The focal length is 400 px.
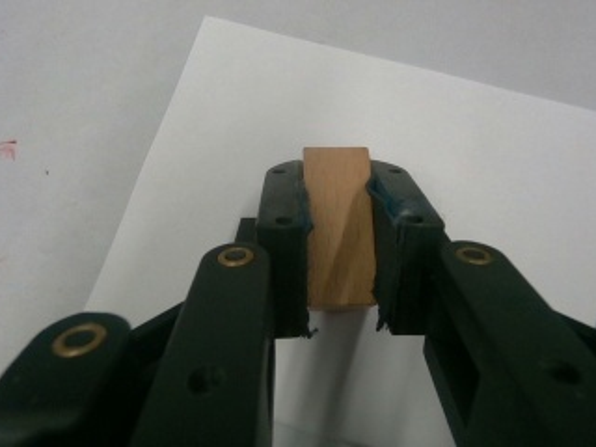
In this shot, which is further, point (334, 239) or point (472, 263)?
point (334, 239)

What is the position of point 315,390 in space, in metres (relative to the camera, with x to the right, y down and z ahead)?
(0.005, 0.041, 0.100)

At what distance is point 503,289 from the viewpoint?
0.067 metres

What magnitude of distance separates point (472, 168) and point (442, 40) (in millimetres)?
43

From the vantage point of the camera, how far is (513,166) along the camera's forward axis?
0.370 ft

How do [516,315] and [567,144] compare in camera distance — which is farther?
[567,144]

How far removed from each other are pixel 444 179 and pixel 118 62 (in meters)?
0.103

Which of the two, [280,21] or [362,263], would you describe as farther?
[280,21]

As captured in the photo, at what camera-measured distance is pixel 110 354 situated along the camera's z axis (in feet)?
0.192

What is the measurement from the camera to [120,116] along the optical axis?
11.9cm

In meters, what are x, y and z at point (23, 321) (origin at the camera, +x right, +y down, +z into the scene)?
(-0.070, 0.025, 0.105)

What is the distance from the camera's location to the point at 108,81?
121mm

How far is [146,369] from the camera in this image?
0.225ft

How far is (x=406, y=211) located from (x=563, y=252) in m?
0.056

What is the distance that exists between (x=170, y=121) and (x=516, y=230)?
102 millimetres

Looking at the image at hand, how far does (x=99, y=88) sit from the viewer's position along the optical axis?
0.397 ft

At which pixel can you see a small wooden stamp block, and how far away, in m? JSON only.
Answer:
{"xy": [338, 233], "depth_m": 0.096}

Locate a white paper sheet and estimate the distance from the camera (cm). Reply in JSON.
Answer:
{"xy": [496, 187], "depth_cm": 11.1}

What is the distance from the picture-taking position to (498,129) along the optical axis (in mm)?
116
